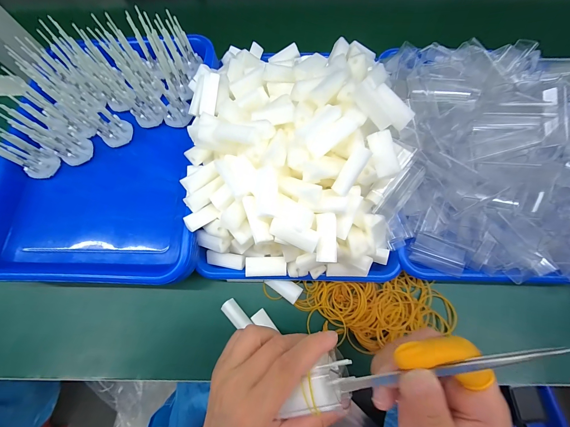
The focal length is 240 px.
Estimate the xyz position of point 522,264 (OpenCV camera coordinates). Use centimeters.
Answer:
(25.2, 5.5, 26.0)

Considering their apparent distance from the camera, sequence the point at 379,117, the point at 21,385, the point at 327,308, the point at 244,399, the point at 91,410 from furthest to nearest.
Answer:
the point at 91,410
the point at 21,385
the point at 327,308
the point at 379,117
the point at 244,399

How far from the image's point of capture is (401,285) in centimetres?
29.7

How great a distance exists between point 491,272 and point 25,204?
56.2 centimetres

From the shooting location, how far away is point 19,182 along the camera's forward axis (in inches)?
12.09

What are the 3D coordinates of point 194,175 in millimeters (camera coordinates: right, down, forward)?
(-93, -39, 251)

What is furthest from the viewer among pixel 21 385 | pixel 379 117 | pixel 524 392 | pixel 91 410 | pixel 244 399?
pixel 91 410

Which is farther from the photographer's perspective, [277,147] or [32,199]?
[32,199]

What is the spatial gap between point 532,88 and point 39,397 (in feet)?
3.99

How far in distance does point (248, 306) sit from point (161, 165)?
0.802ft

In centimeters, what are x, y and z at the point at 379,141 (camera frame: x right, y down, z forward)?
(9.0, -6.8, 23.4)

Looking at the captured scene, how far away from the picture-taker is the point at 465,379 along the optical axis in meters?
0.15

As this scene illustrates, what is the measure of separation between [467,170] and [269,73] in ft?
0.79

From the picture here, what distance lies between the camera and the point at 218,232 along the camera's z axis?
0.798 feet

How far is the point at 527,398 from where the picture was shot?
1.480 feet

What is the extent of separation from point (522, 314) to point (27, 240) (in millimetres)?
624

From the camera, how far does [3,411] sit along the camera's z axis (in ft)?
1.91

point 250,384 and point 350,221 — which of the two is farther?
point 350,221

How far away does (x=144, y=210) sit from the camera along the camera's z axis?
38.1cm

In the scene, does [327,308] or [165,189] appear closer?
[327,308]

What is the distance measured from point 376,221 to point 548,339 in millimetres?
281

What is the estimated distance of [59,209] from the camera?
1.080 ft

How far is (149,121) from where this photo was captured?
0.32 meters
